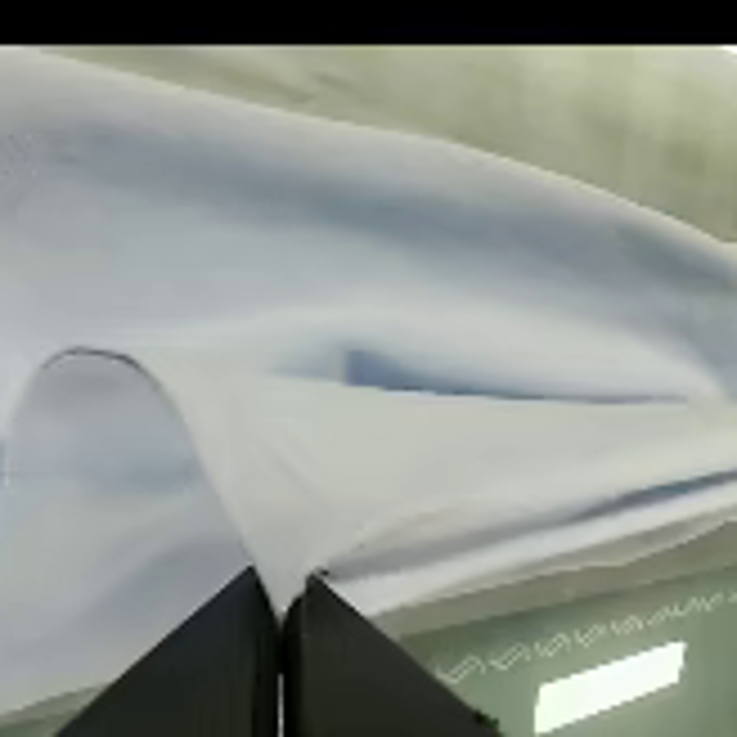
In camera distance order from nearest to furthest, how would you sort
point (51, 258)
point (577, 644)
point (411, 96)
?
point (51, 258) → point (411, 96) → point (577, 644)

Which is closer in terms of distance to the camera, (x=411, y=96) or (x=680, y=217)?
(x=411, y=96)

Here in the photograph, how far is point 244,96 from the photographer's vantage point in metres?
0.301

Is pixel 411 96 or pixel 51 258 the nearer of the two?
pixel 51 258

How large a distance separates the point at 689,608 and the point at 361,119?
35.3 centimetres

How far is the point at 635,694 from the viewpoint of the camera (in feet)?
1.750

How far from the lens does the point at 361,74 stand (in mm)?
338

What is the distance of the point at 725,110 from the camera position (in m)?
0.538

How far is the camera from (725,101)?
53.7 centimetres

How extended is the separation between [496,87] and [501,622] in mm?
203

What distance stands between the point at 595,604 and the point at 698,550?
0.367ft

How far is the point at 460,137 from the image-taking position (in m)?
0.379

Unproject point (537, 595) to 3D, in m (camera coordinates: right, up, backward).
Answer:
(0.070, -0.094, -0.448)

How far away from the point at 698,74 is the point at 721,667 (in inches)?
12.72

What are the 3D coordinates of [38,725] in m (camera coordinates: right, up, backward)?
(-0.082, -0.089, -0.260)

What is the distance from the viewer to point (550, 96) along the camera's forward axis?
16.59 inches

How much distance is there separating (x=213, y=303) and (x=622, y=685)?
0.326m

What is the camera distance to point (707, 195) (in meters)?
0.532

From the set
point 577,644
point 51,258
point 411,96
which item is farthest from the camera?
point 577,644

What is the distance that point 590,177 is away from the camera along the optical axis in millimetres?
448

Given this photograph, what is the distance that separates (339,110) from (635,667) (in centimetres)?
33.1

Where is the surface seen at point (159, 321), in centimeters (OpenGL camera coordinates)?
(-5.5, 1.3, -28.3)
